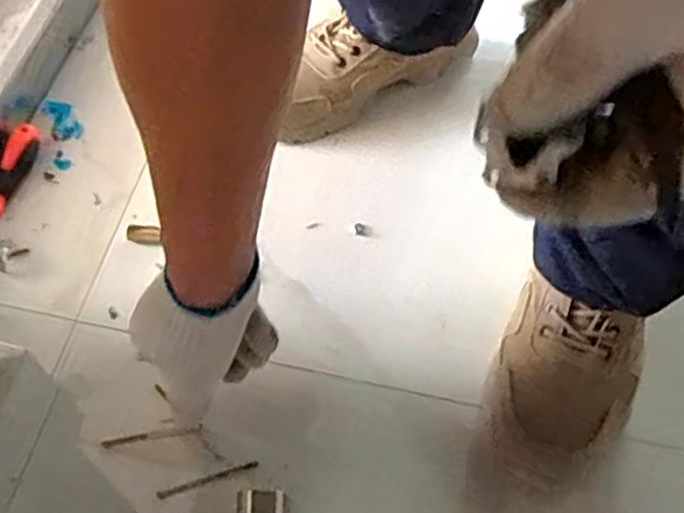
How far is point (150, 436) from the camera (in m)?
0.545
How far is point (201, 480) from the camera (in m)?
0.528
